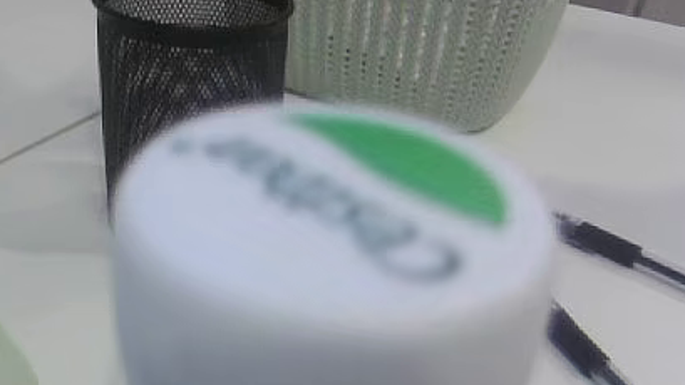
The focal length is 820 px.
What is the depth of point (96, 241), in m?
0.375
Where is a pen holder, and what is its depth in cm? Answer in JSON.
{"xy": [188, 59], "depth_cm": 31.8}
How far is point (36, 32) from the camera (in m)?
0.586
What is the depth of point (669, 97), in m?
0.576
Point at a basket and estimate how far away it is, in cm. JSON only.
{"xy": [414, 0], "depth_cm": 45.5}
